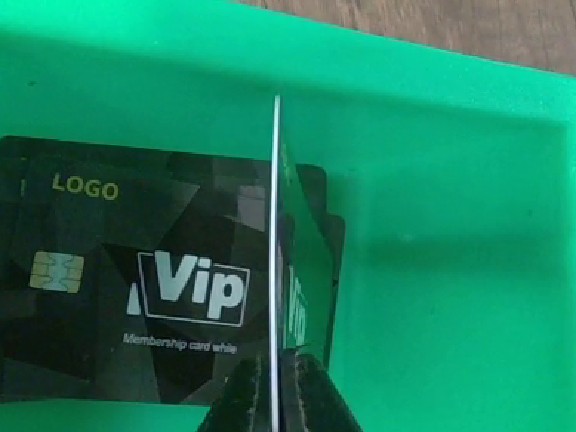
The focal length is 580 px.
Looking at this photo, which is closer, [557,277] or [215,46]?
[215,46]

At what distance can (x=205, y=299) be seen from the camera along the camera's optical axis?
0.139m

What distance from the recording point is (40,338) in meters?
0.126

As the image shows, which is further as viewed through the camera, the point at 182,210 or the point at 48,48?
the point at 182,210

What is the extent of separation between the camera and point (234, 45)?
0.267ft

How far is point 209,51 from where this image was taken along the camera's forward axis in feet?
0.262

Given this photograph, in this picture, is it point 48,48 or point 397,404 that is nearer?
point 48,48

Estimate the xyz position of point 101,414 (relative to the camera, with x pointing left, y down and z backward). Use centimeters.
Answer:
(4.2, 4.5, -13.3)

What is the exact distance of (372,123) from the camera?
10.9 centimetres

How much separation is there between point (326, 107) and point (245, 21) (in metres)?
0.022

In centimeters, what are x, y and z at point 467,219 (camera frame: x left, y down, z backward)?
(-4.0, 0.1, -13.1)

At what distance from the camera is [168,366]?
13.7 cm

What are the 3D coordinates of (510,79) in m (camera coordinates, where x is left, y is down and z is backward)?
(-0.040, -0.025, -0.105)

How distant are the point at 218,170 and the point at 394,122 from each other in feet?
0.158

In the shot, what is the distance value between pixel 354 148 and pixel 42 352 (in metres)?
0.082

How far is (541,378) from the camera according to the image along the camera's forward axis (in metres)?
0.118

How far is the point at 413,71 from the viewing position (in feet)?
0.312

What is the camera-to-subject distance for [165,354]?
0.136m

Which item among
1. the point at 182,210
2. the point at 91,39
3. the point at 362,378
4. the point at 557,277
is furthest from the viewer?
the point at 362,378

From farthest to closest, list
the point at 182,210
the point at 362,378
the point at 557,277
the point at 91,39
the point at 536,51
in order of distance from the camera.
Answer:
the point at 536,51, the point at 362,378, the point at 182,210, the point at 557,277, the point at 91,39

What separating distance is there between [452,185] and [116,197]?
0.077m

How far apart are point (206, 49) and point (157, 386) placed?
87 mm

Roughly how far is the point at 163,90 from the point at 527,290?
0.269ft
